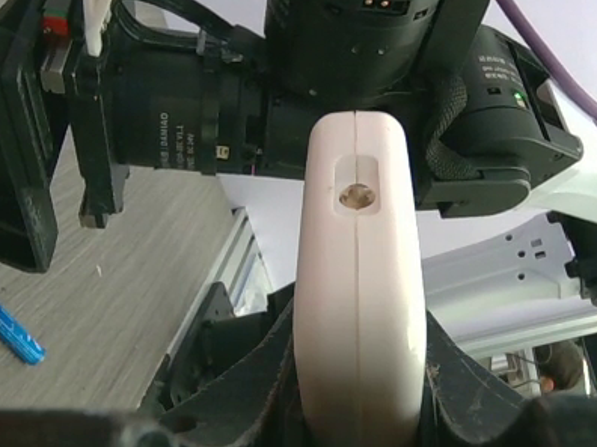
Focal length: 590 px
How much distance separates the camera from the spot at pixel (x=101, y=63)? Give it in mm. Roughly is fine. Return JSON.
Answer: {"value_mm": 209}
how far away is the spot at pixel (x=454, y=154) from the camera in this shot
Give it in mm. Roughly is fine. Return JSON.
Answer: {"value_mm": 243}
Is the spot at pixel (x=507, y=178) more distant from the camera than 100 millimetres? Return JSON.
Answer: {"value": true}
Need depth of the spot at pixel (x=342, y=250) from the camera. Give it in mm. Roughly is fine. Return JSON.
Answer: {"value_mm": 78}
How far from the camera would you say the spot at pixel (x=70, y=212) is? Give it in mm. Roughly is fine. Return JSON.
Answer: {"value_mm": 412}
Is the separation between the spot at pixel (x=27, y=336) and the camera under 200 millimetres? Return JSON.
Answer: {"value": false}
